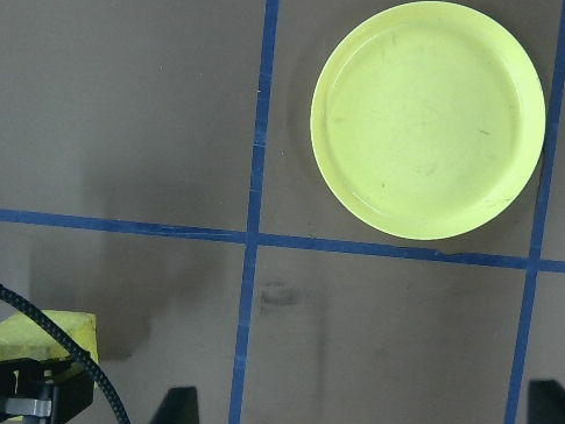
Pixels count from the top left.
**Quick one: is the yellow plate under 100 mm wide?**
No

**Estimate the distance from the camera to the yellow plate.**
436 mm

